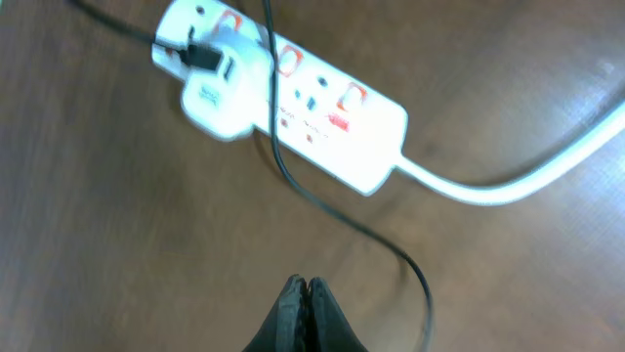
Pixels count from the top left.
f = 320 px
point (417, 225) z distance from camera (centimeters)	26
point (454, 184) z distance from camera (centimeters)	24
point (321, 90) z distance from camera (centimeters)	23
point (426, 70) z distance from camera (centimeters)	24
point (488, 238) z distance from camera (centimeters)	24
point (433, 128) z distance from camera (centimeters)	24
